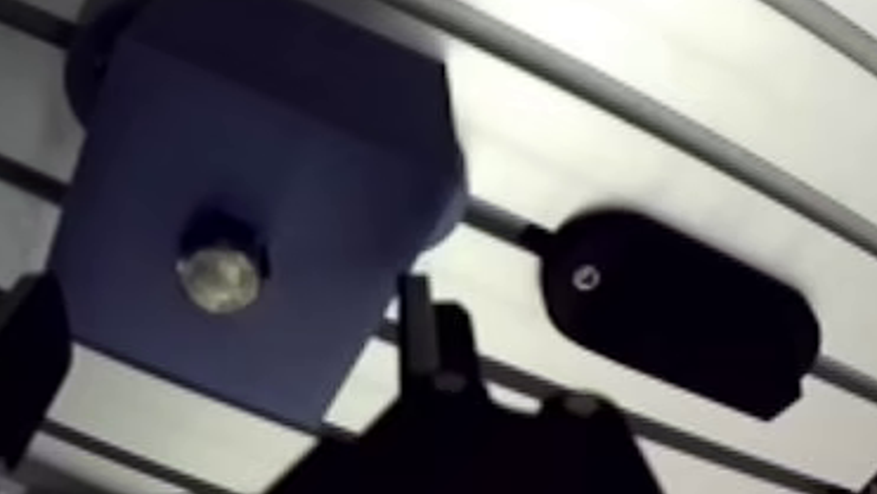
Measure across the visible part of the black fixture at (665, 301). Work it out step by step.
Physical span ≈ 4.4 cm
Edge pixels: (634, 369), (696, 236)
Span in the image = √((696 - 634)² + (369 - 236)²) = 147 px
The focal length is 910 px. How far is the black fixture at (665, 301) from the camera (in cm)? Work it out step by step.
Depth = focal length · physical span / span in the image = 910 · 4.4 / 147 = 27.2 cm
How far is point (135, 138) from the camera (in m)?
0.18
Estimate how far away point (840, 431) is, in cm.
30.9
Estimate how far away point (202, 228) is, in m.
0.19
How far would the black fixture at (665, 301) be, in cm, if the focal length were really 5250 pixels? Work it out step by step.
Depth = focal length · physical span / span in the image = 5250 · 4.4 / 147 = 157.1 cm
